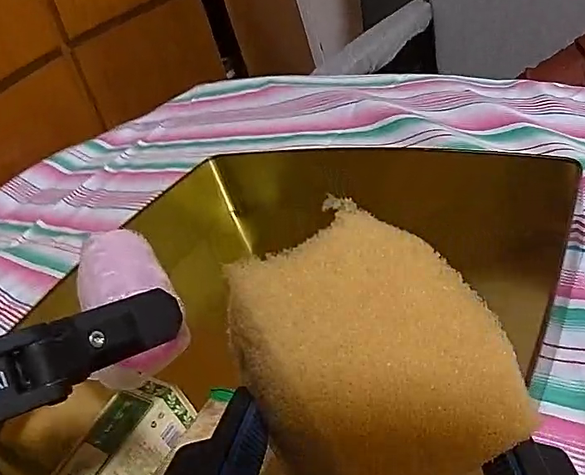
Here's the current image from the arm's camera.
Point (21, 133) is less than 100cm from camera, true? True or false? true
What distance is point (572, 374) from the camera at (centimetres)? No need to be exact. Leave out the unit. 18
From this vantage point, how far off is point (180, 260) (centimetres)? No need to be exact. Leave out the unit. 37
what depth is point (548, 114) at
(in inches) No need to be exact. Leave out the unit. 14
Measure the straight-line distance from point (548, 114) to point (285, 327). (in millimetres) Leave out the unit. 358
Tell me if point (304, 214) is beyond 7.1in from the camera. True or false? true
